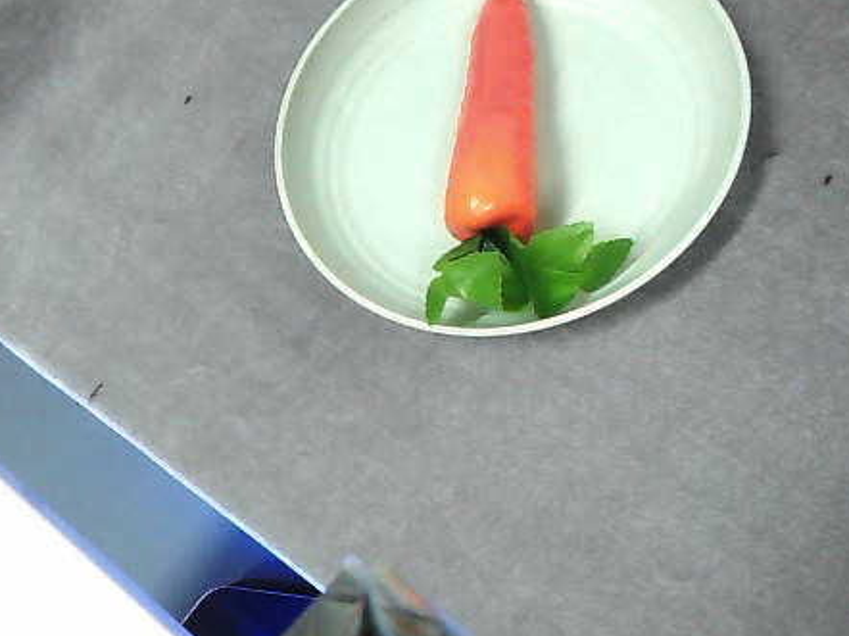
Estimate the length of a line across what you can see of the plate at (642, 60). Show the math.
Real span ≈ 19.9 cm
Edge pixels: (275, 149), (744, 149)
Span in the image = 744 − 275 = 469 px
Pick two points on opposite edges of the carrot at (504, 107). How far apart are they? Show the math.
Real span ≈ 3.0 cm
Edge pixels: (463, 107), (534, 107)
Span in the image = 534 − 463 = 71 px
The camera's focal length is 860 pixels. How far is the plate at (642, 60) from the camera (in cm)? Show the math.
Depth = focal length × real span / span in the image = 860 × 19.9 / 469 = 36.5 cm
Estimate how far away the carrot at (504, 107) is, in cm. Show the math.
Depth = focal length × real span / span in the image = 860 × 3.0 / 71 = 36.3 cm
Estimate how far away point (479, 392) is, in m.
0.366
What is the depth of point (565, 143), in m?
0.386
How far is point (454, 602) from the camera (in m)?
0.344
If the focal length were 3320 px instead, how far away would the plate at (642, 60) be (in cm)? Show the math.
Depth = focal length × real span / span in the image = 3320 × 19.9 / 469 = 140.9 cm
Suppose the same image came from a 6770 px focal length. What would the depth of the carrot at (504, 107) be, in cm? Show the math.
Depth = focal length × real span / span in the image = 6770 × 3.0 / 71 = 286.1 cm
